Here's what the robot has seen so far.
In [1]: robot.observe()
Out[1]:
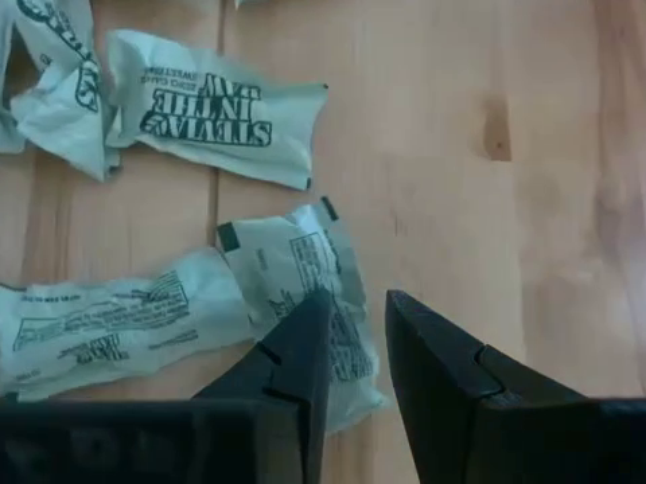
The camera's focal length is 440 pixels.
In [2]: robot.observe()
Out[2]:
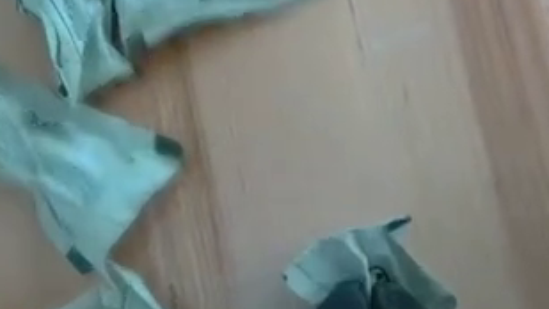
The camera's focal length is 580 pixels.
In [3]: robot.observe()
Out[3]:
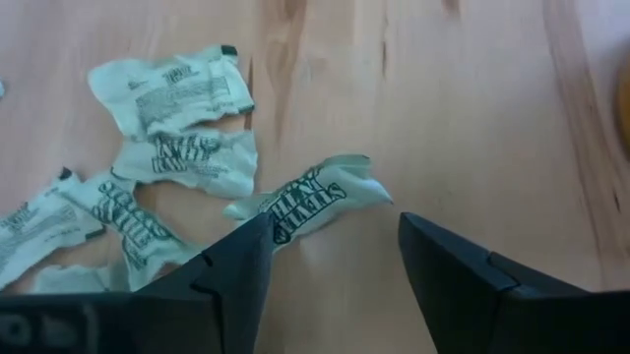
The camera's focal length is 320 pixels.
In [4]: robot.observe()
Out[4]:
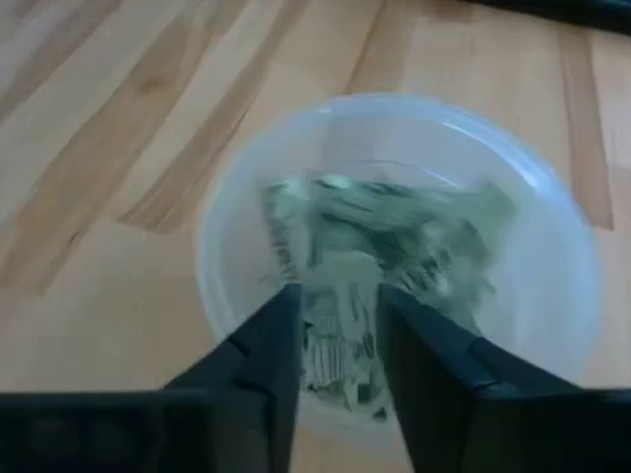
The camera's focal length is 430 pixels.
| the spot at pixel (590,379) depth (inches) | 7.4 |
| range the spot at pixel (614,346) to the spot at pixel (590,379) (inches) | 0.9 |
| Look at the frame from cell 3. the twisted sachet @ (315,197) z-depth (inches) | 4.2 |
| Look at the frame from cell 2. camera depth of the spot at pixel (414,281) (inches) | 4.3 |
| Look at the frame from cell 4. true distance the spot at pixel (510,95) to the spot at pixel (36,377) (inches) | 12.3 |
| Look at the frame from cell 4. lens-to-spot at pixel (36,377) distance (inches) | 6.8 |
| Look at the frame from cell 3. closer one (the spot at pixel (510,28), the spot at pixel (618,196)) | spot at pixel (618,196) |
